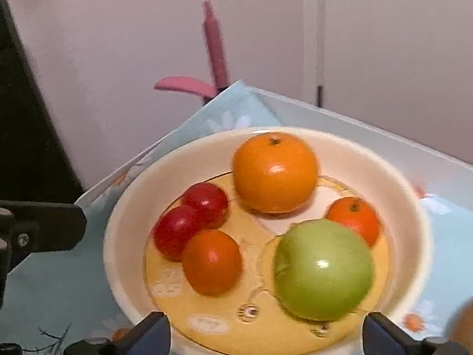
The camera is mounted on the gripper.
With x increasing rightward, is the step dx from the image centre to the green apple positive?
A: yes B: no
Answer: A
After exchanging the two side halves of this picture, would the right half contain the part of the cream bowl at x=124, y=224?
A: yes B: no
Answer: A
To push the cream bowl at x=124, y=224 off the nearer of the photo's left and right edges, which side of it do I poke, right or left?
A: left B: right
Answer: B
